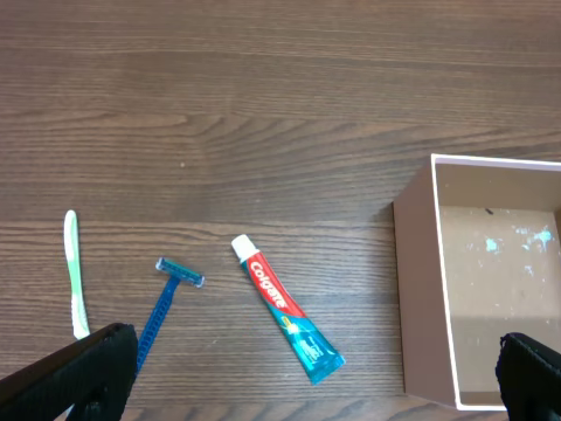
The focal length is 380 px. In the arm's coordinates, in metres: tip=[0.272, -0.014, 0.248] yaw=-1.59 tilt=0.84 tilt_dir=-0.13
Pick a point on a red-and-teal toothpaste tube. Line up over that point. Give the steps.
Red-and-teal toothpaste tube: at (288, 324)
Going straight down, the gripper lands at: (278, 357)
Error right in the image ≈ 0.006 m
Error up in the image ≈ 0.027 m
Image right, in the arm's axes = (cos(yaw), sin(yaw)) = (cos(-1.59), sin(-1.59)) = (-0.019, -1.000)
Image up, in the arm's axes = (-sin(yaw), cos(yaw)) = (1.000, -0.019)
Move = error right × image right + error up × image up = 0.006 × (-0.019, -1.000) + 0.027 × (1.000, -0.019) = (0.027, -0.007) m
Target = tip + move = (0.272, -0.014) + (0.027, -0.007) = (0.299, -0.021) m
Length of the move = √(0.027² + (-0.007)²) = 0.028 m
Already lined up (within 0.02 m)? 0.028 ≥ 0.02, so no
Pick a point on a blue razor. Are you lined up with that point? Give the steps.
Blue razor: at (163, 310)
Going straight down, the gripper lands at: (278, 357)
Error right in the image ≈ -0.103 m
Error up in the image ≈ 0.037 m
Image right, in the arm's axes = (cos(yaw), sin(yaw)) = (cos(-1.59), sin(-1.59)) = (-0.019, -1.000)
Image up, in the arm's axes = (-sin(yaw), cos(yaw)) = (1.000, -0.019)
Move = error right × image right + error up × image up = -0.103 × (-0.019, -1.000) + 0.037 × (1.000, -0.019) = (0.039, 0.102) m
Target = tip + move = (0.272, -0.014) + (0.039, 0.102) = (0.311, 0.088) m
Length of the move = √(0.039² + 0.102²) = 0.109 m
Lined up (within 0.02 m)? 0.109 ≥ 0.02, so no
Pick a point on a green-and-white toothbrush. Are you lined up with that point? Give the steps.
Green-and-white toothbrush: at (76, 275)
Going straight down, the gripper lands at: (278, 357)
Error right in the image ≈ -0.181 m
Error up in the image ≈ 0.066 m
Image right, in the arm's axes = (cos(yaw), sin(yaw)) = (cos(-1.59), sin(-1.59)) = (-0.019, -1.000)
Image up, in the arm's axes = (-sin(yaw), cos(yaw)) = (1.000, -0.019)
Move = error right × image right + error up × image up = -0.181 × (-0.019, -1.000) + 0.066 × (1.000, -0.019) = (0.069, 0.180) m
Target = tip + move = (0.272, -0.014) + (0.069, 0.180) = (0.341, 0.166) m
Length of the move = √(0.069² + 0.180²) = 0.193 m
Lined up (within 0.02 m)? 0.193 ≥ 0.02, so no
